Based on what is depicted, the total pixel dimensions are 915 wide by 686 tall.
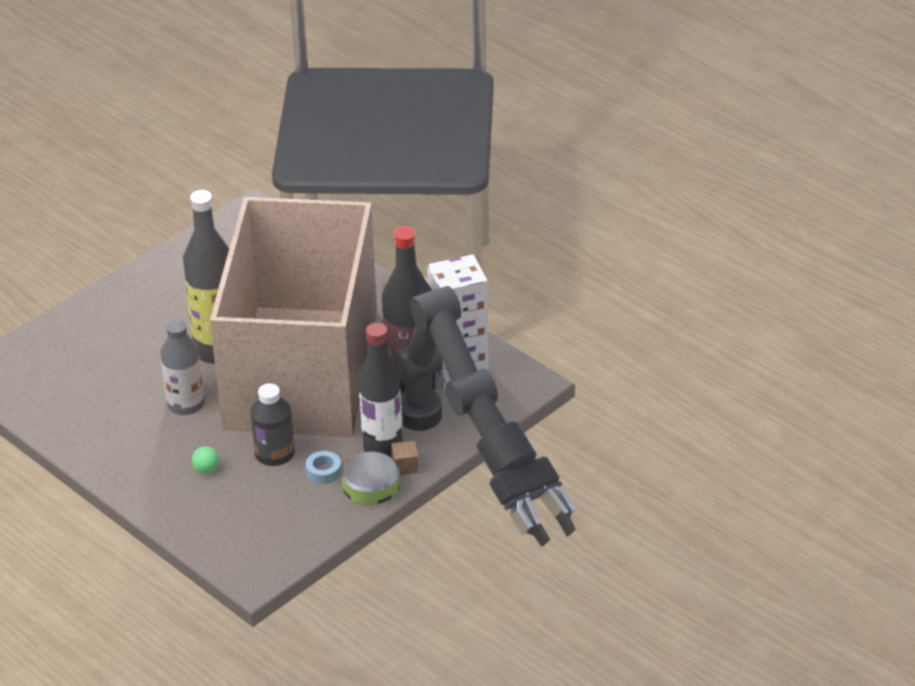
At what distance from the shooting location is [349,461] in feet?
11.823

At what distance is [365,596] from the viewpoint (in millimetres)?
4652

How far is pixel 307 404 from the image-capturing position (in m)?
3.660

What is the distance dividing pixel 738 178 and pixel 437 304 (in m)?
2.284

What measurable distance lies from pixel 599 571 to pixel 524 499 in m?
1.351

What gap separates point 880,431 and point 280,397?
1.774 metres

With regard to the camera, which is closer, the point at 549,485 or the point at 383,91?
the point at 549,485

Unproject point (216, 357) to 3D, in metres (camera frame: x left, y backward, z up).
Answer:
(0.358, -3.618, -0.022)

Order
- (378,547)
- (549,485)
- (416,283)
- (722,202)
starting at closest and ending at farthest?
(549,485), (416,283), (378,547), (722,202)

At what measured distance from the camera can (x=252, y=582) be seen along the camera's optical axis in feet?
11.376

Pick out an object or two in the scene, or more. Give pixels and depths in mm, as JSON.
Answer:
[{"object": "bottle", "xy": [203, 272], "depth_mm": 3713}]

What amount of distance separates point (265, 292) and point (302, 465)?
37.8cm

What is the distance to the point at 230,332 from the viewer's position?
3582 millimetres

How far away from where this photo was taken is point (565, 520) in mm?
3388

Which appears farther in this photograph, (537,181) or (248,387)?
(537,181)

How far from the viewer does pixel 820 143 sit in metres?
5.740

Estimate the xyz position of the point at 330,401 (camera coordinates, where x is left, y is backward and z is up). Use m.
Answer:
(0.191, -3.652, -0.088)

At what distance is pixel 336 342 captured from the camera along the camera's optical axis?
3574 mm
